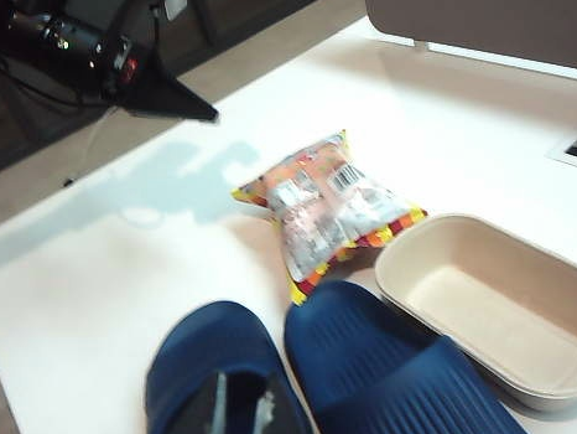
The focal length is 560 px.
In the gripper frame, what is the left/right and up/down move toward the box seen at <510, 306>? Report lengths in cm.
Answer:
The gripper should go 17.8 centimeters to the right and 25.1 centimeters down.
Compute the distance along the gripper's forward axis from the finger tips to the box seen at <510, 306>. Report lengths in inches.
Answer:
10.6 inches in the pointing direction.
